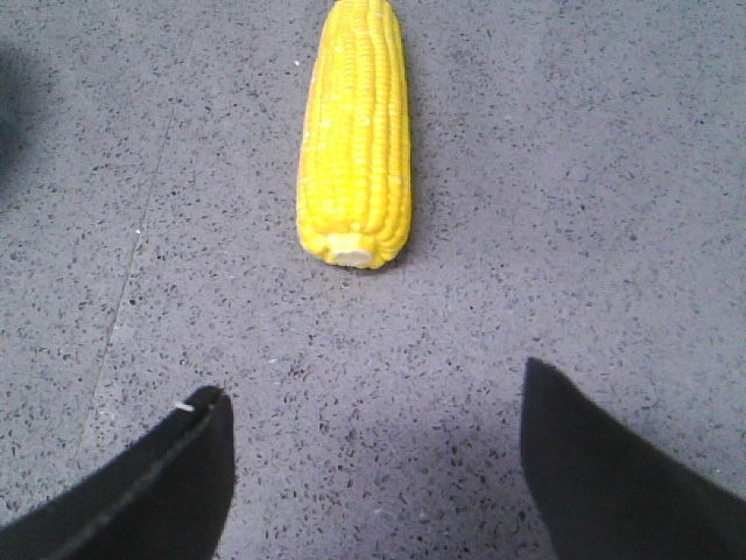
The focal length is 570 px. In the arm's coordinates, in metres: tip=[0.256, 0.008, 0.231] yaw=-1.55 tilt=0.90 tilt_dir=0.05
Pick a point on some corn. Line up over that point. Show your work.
Corn: pixel (353, 169)
Going straight down, the gripper lands at: (397, 513)
Gap right in the picture ≈ -0.013 m
Gap up in the picture ≈ 0.127 m
Picture right, in the arm's axes = (cos(yaw), sin(yaw)) = (cos(-1.55), sin(-1.55)) = (0.021, -1.000)
Picture up, in the arm's axes = (-sin(yaw), cos(yaw)) = (1.000, 0.021)
Move = gap right · picture right + gap up · picture up = -0.013 · (0.021, -1.000) + 0.127 · (1.000, 0.021) = (0.127, 0.016) m
Goal = tip + move = (0.256, 0.008) + (0.127, 0.016) = (0.383, 0.024) m
Distance to move = √(0.127² + 0.016²) = 0.128 m
Lined up already (within 0.02 m)? 0.128 ≥ 0.02, so no
